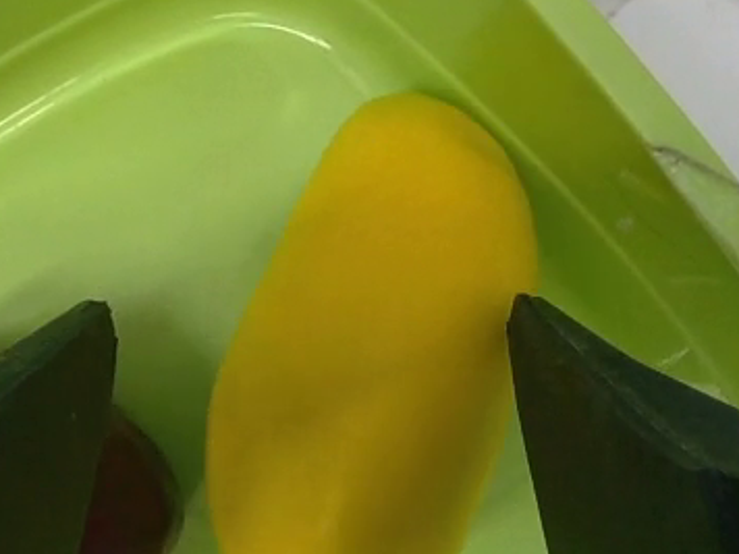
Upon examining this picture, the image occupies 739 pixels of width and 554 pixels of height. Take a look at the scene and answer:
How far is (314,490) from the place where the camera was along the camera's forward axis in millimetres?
143

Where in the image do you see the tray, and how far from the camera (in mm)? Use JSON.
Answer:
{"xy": [588, 123], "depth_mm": 146}

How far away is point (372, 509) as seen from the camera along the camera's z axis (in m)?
0.14

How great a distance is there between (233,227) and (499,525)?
10.1cm

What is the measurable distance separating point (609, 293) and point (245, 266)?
0.297ft

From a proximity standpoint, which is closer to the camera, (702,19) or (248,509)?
(248,509)

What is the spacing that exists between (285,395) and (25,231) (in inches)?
4.16

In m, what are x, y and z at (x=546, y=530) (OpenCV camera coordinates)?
(0.027, 0.039, 0.129)

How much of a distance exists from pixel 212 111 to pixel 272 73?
1.9 cm

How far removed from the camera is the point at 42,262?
215mm

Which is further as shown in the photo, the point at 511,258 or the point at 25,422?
the point at 511,258

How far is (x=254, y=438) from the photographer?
15.1cm

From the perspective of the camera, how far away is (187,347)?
0.702ft

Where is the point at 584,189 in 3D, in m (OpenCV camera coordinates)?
(0.044, -0.018, 0.169)

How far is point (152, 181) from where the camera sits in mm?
214

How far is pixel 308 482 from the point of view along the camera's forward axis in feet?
0.47

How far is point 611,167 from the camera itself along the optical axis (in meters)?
0.15

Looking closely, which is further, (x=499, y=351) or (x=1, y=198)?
(x=1, y=198)
